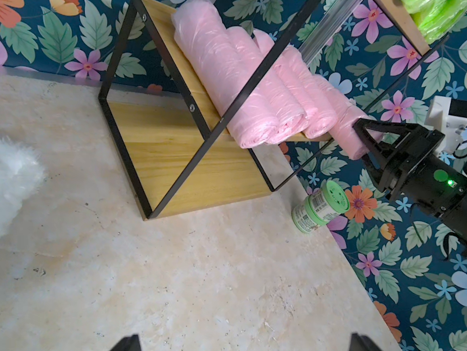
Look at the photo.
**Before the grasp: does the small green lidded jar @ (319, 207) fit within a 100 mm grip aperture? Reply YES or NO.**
YES

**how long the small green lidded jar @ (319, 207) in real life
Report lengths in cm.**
12.1 cm

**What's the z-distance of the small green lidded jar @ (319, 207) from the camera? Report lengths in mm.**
546 mm

